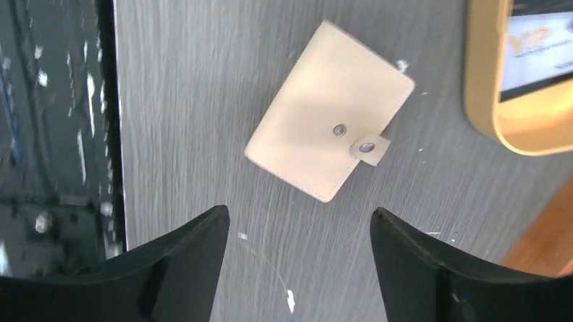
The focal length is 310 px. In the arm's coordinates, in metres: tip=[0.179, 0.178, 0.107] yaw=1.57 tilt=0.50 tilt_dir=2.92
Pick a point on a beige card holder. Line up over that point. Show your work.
Beige card holder: at (344, 92)
Spot straight below the gripper: (284, 159)
Error right in the image ≈ 0.039 m
Error up in the image ≈ 0.046 m
Image right, in the arm's axes = (cos(yaw), sin(yaw)) = (cos(1.57), sin(1.57)) = (0.001, 1.000)
Image up, in the arm's axes = (-sin(yaw), cos(yaw)) = (-1.000, 0.001)
Move = error right · image right + error up · image up = 0.039 · (0.001, 1.000) + 0.046 · (-1.000, 0.001) = (-0.046, 0.039) m
New position = tip + move = (0.179, 0.178) + (-0.046, 0.039) = (0.133, 0.217) m
Length of the move = √((-0.046)² + 0.039²) = 0.060 m
Lined up already (within 0.02 m)? 0.060 ≥ 0.02, so no
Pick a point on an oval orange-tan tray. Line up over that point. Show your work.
Oval orange-tan tray: at (557, 120)
Spot straight below the gripper: (284, 159)
Error right in the image ≈ 0.210 m
Error up in the image ≈ 0.023 m
Image right, in the arm's axes = (cos(yaw), sin(yaw)) = (cos(1.57), sin(1.57)) = (0.001, 1.000)
Image up, in the arm's axes = (-sin(yaw), cos(yaw)) = (-1.000, 0.001)
Move = error right · image right + error up · image up = 0.210 · (0.001, 1.000) + 0.023 · (-1.000, 0.001) = (-0.023, 0.210) m
New position = tip + move = (0.179, 0.178) + (-0.023, 0.210) = (0.156, 0.388) m
Length of the move = √((-0.023)² + 0.210²) = 0.211 m
Lined up already (within 0.02 m)? 0.211 ≥ 0.02, so no
